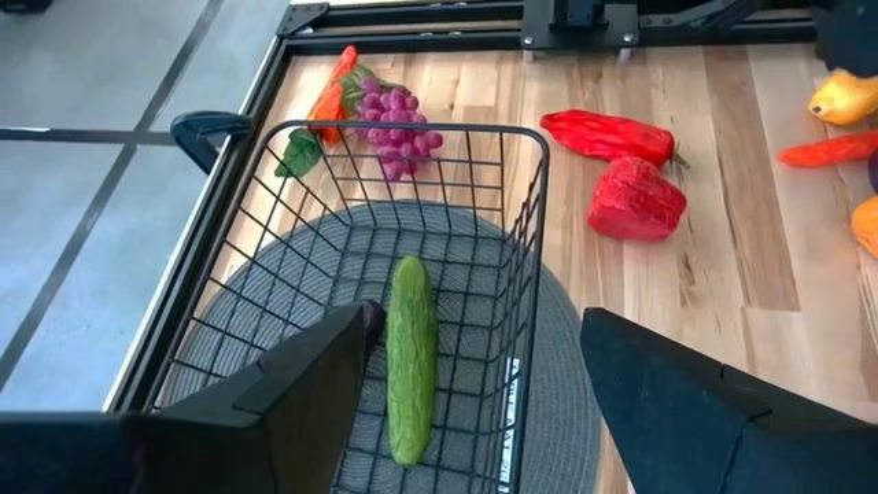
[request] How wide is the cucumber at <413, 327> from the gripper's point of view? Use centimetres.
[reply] about 3.6 centimeters
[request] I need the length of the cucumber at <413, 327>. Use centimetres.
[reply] about 16.0 centimeters
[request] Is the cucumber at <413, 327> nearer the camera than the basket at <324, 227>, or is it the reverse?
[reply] the cucumber
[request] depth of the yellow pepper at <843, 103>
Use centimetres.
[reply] about 38.2 centimeters
